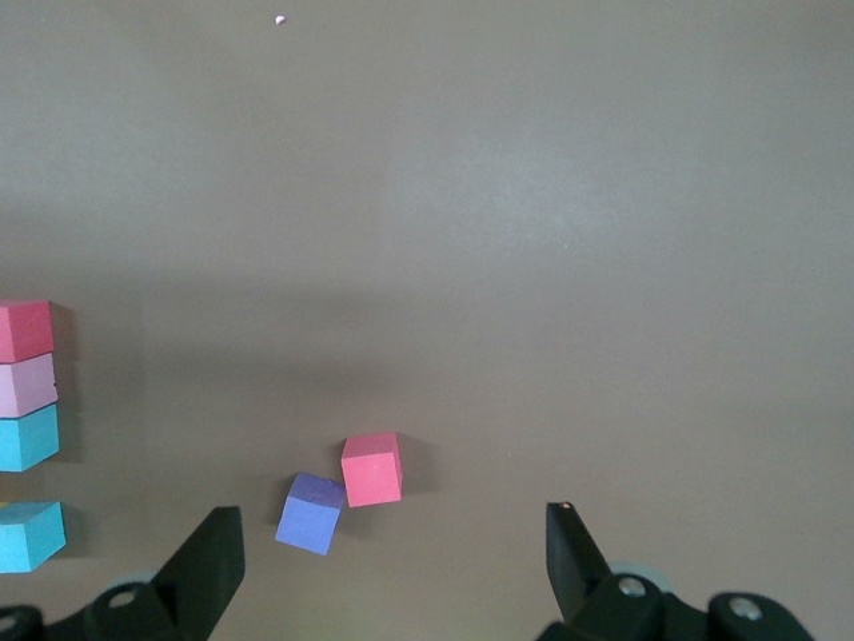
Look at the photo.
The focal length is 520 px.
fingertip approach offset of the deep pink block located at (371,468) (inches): 15.4
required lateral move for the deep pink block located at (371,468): left
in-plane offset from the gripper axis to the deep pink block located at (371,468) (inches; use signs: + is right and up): (-2.0, -5.8)
